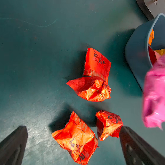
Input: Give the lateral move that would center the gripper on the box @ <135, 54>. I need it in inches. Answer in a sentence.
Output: It comes to 6.0 inches to the right.
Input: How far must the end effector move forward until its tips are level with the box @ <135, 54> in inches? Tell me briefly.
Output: 7.3 inches more.
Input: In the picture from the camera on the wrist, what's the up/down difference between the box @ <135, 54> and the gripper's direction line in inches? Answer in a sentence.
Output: It's 0.9 inches up.
